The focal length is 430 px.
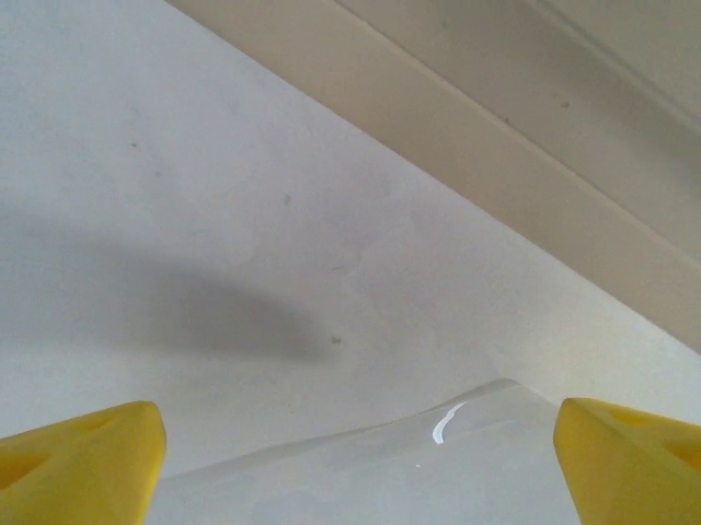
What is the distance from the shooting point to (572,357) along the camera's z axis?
0.107 metres

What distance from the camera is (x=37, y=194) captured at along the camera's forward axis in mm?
102

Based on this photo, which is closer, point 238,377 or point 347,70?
point 347,70

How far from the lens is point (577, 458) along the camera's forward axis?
8.6cm

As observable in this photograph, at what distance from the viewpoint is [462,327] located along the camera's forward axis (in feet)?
0.349

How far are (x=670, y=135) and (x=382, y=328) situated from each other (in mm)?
75

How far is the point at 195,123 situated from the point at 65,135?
3.1 centimetres

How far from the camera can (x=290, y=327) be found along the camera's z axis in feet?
0.358

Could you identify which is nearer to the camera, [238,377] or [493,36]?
[493,36]

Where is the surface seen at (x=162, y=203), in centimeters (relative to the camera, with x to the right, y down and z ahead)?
(-4.4, -1.4, 10.1)

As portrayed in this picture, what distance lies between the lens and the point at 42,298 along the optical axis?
0.111 metres

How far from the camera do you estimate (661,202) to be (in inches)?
3.69

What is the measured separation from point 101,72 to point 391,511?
0.449 feet

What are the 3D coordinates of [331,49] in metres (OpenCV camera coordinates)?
(-0.004, -0.044, 0.088)

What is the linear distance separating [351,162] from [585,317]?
0.221ft

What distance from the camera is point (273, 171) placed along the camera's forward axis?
97 millimetres

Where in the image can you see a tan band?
[493,143]
